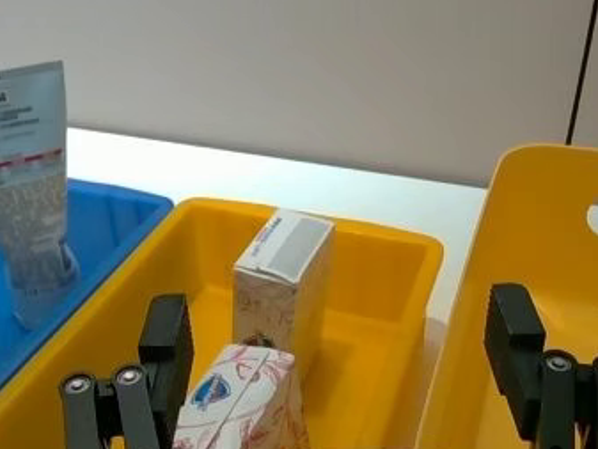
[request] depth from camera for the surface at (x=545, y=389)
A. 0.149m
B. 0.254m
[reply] A
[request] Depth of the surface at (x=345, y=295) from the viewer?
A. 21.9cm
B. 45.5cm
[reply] B
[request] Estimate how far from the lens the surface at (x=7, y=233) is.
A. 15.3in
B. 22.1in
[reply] A
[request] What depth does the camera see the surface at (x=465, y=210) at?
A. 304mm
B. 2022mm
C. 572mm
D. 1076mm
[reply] C
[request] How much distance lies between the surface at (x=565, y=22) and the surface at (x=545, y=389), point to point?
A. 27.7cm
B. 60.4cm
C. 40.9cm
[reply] C
